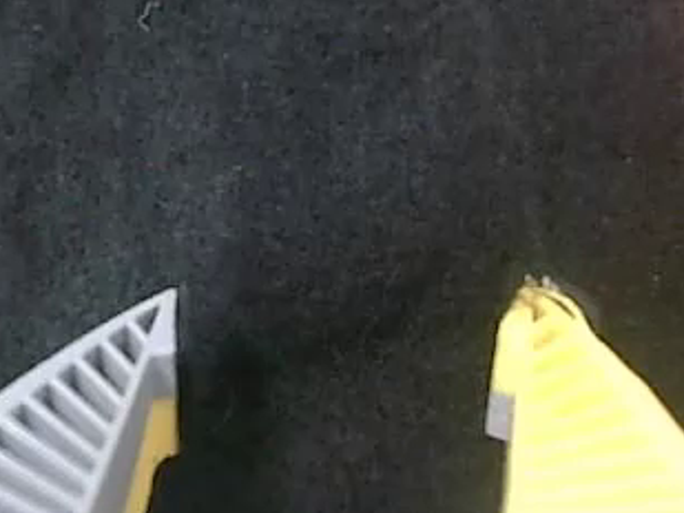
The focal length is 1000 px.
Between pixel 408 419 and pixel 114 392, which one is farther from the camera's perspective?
pixel 408 419

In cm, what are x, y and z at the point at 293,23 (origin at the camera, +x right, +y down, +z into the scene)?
(-0.6, -3.2, 13.4)

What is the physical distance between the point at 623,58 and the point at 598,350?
45 millimetres

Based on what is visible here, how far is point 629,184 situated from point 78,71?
0.076 metres

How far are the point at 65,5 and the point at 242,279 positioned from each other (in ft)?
0.146

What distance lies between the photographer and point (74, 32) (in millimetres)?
132

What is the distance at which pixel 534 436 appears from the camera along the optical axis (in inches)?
4.09

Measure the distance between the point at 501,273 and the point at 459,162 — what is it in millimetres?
16

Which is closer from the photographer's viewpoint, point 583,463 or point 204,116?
point 583,463

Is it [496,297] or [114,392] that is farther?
[496,297]

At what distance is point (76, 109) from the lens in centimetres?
13.2

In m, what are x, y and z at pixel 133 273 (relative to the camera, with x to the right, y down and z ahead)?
(-0.028, 0.002, 0.134)

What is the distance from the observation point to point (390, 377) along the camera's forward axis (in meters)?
0.137

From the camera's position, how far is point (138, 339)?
0.386 ft

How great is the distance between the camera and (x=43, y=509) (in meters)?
0.095

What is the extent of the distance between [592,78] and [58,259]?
0.249ft

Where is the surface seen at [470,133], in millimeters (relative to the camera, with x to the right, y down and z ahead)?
(17, -17, 137)

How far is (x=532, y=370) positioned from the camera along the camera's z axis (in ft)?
0.375

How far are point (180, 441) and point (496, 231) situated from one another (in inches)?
1.99

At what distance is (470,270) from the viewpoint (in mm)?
137

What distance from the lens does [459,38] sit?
0.137 m
